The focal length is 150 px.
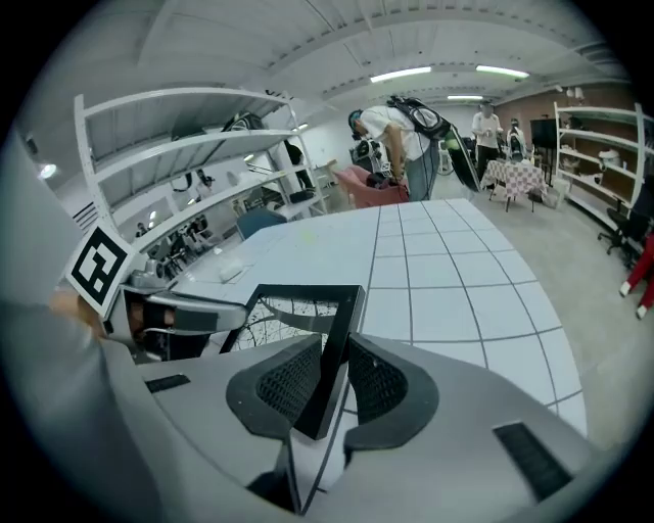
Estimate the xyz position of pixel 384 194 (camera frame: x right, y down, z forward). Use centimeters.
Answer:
(48.4, -60.4, 131.8)

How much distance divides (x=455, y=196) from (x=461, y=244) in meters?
3.319

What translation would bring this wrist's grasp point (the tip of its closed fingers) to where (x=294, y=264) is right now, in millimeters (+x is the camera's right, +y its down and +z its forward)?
(-73, -44, 217)

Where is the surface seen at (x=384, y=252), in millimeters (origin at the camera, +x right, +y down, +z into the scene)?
(92, -13, 260)

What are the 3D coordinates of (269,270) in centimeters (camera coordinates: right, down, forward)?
(-14.3, 2.3, 33.6)

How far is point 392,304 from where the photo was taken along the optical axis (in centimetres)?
17.2

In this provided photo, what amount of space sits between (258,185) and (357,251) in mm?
1294

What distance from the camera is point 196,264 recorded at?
108.4 cm

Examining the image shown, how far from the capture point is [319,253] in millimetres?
328

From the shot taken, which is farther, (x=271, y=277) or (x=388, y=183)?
(x=388, y=183)

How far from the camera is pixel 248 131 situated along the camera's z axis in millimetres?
976

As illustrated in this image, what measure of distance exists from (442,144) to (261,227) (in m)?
5.728

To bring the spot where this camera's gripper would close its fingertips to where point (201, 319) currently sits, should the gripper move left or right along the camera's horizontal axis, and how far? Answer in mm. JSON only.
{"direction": "left", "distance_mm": 107}

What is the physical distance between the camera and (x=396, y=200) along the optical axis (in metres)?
1.304

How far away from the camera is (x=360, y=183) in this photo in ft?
4.795

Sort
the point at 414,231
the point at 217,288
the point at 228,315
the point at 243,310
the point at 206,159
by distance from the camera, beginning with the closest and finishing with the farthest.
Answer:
the point at 228,315 < the point at 243,310 < the point at 414,231 < the point at 217,288 < the point at 206,159

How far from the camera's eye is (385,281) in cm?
20.7

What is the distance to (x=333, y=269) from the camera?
0.267m

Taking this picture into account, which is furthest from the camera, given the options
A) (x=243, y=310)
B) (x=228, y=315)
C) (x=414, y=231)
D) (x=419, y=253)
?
(x=414, y=231)

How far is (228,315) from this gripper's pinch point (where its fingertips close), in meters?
0.097

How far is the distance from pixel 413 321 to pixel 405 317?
0.010 m

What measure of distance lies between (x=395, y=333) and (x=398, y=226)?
24.7 cm

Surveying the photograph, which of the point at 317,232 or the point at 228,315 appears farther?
the point at 317,232

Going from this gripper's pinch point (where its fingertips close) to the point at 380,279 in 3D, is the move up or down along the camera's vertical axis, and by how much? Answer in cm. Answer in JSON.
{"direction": "up", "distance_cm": 2.5}

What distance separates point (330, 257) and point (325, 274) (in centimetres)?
4.8

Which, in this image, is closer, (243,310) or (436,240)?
(243,310)

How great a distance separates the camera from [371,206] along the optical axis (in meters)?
1.482
